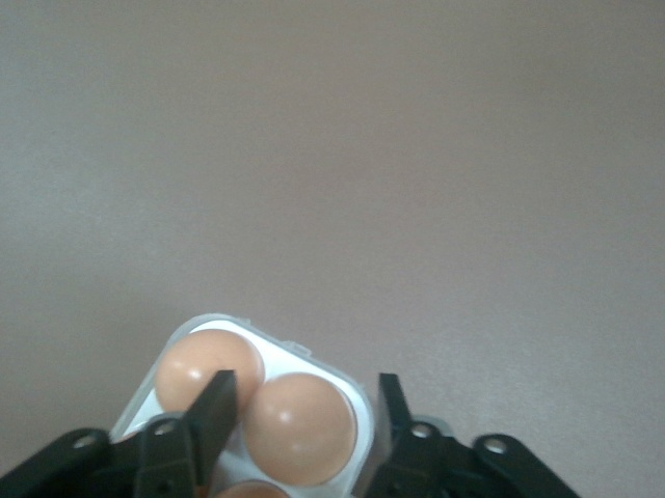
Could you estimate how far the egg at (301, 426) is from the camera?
Roughly 14.7 centimeters
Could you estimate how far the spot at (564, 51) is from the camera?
Roughly 28.0 centimeters
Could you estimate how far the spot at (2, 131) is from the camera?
Roughly 29.8 centimeters
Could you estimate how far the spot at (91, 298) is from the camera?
Roughly 23.6 centimeters
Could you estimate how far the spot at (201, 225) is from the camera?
Roughly 24.9 centimeters
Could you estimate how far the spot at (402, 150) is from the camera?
Roughly 25.8 centimeters
